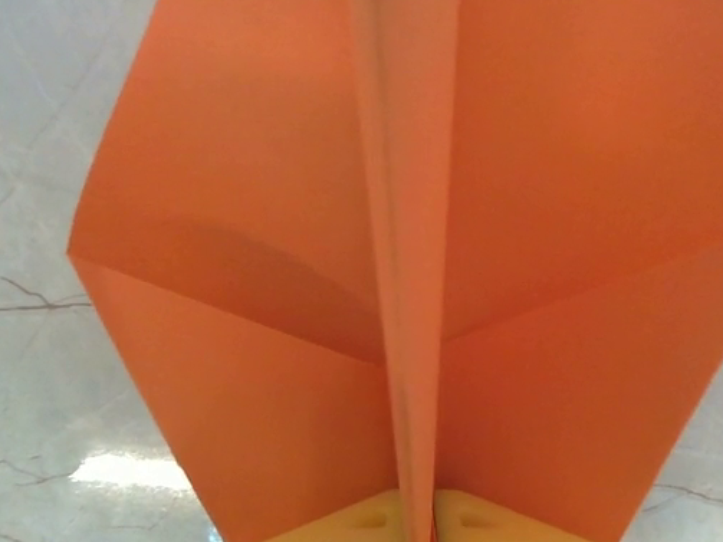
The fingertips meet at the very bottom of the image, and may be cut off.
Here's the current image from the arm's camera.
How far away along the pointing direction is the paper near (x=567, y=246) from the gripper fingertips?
About 1.2 centimeters along the axis.
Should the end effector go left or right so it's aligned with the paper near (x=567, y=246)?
Right, that's it.
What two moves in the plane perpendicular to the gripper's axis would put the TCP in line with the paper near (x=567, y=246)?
Go 2.1 centimeters right and 4.3 centimeters up.
